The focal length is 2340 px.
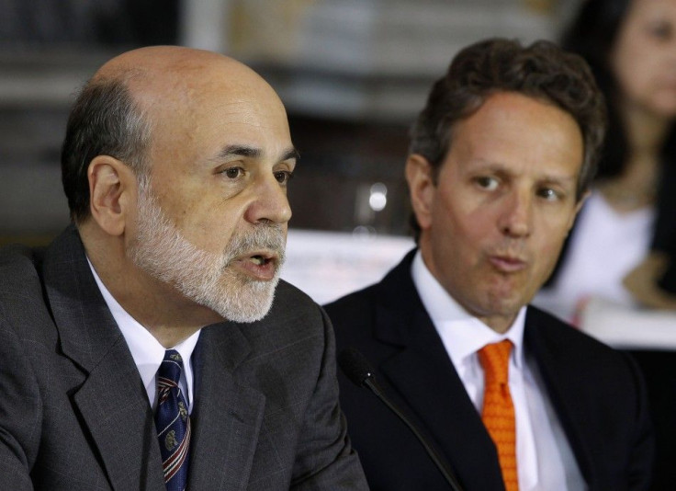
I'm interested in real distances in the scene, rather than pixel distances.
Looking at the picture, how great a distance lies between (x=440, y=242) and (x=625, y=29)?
4.30 m

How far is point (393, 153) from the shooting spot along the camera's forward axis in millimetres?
12219

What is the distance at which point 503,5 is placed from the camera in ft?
39.2

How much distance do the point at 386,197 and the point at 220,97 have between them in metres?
4.46

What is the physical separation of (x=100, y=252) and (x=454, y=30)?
827 centimetres

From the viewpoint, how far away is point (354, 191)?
11.4 metres

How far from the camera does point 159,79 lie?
3740 millimetres

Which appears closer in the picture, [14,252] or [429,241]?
[14,252]

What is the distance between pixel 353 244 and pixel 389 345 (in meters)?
2.18

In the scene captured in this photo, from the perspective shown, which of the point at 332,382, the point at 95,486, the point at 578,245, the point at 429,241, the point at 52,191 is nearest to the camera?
the point at 95,486

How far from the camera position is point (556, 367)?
5160 mm

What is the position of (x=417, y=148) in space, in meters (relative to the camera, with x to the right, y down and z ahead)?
(0.18, -0.22, 5.41)

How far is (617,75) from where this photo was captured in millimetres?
9172

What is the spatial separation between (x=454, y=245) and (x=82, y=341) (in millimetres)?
1537

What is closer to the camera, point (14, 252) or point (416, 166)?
point (14, 252)

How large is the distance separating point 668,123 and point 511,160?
15.3 ft

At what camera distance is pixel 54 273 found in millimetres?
3783

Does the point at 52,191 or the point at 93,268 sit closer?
the point at 93,268

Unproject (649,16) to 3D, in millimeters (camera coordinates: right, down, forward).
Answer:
(1241, -912, 9328)

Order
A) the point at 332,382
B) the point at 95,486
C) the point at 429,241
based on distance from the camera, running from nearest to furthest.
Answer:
the point at 95,486 < the point at 332,382 < the point at 429,241

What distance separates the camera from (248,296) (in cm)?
375

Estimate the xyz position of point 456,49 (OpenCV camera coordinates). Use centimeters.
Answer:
(60, -100, 1198)

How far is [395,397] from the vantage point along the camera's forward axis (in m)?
4.71
